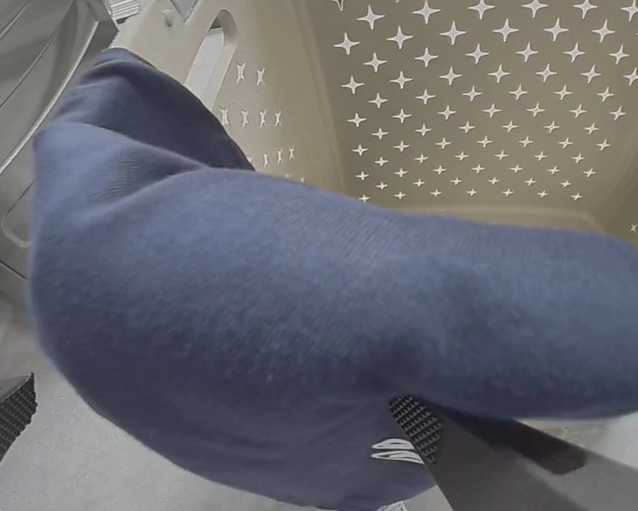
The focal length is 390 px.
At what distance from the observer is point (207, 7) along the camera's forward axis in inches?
6.63

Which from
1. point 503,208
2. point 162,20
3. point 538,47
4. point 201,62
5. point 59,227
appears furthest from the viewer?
point 503,208

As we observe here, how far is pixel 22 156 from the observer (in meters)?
0.288

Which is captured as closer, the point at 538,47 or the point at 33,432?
the point at 538,47

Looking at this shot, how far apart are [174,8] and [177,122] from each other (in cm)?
6.4

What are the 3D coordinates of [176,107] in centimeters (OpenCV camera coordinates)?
(-5.0, -5.4, 12.6)

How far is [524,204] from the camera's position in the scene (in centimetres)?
43.2

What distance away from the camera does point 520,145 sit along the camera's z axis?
354 millimetres

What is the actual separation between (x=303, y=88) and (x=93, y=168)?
0.839ft

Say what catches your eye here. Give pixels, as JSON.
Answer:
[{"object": "blue garment", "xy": [290, 301]}]

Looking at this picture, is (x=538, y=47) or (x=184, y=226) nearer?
(x=184, y=226)

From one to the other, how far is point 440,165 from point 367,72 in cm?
13.9

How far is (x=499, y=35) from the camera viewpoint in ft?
0.843

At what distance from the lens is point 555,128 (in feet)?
1.068

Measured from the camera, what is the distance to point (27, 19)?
26.1cm

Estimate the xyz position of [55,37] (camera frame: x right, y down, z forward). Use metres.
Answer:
(-0.273, -0.233, 0.302)

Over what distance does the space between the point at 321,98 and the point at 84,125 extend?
0.853 feet

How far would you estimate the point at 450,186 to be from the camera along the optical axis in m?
0.423
